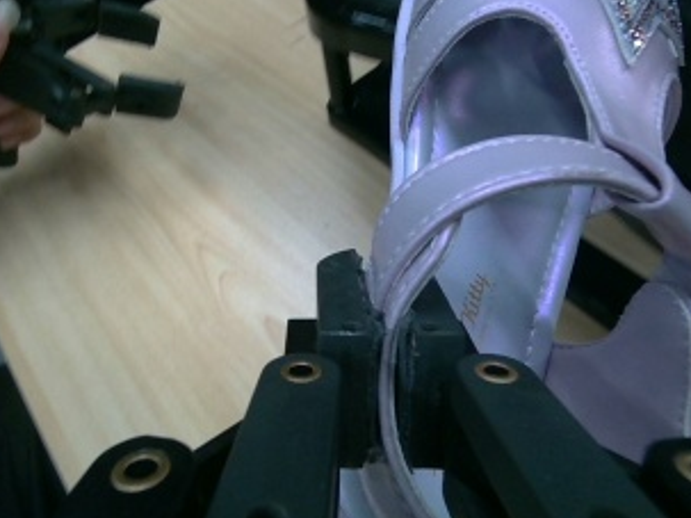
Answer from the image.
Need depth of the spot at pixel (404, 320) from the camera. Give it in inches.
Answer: about 3.4 inches
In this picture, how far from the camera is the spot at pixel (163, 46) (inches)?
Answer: about 16.6 inches
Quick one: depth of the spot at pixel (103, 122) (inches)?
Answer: about 14.9 inches
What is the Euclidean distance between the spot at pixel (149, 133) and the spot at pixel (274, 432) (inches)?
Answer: about 13.9 inches
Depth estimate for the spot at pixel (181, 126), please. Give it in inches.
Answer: about 14.3 inches
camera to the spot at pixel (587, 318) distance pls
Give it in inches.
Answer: about 9.9 inches
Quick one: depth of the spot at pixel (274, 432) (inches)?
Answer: about 2.3 inches
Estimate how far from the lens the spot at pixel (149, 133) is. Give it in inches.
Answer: about 14.3 inches
